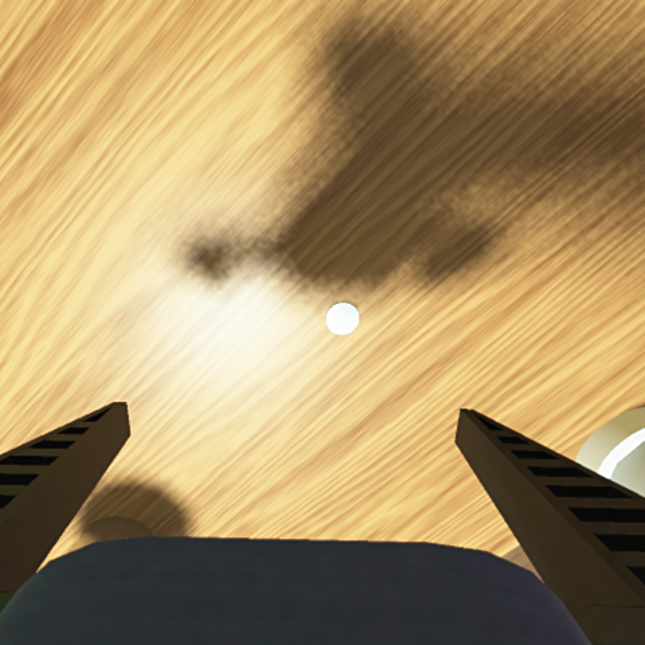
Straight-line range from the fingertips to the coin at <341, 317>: 0.109 meters.
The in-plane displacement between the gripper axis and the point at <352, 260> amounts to 0.034 meters right and 0.041 meters up.
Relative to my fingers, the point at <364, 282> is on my right.
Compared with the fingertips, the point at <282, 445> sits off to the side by 0.008 meters left.
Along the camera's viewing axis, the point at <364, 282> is 0.213 meters out.
